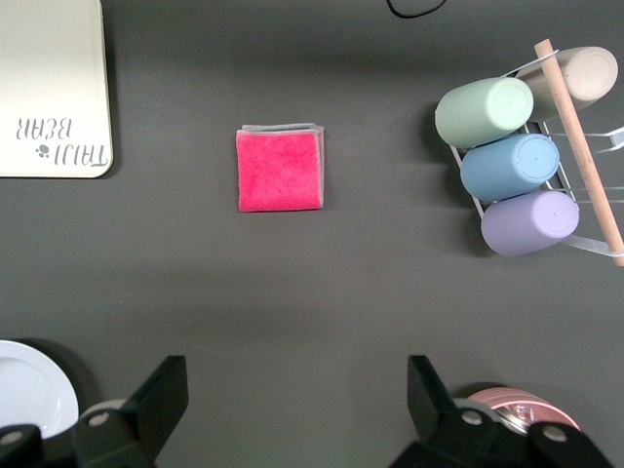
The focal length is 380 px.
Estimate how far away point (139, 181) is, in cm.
56.0
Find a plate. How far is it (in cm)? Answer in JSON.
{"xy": [29, 394], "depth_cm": 61.1}
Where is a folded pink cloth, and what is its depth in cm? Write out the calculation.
Position in the image: (279, 168)
Endpoints: (279, 124), (282, 210)
Size in pixels = √((282 − 279)² + (210 − 124)²) = 86 px
True size ≈ 12.1 cm
Depth = focal length × true size ÷ size in pixels = 380 × 12.1 ÷ 86 = 53.5 cm
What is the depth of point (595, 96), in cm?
37.2
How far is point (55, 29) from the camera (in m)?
0.525
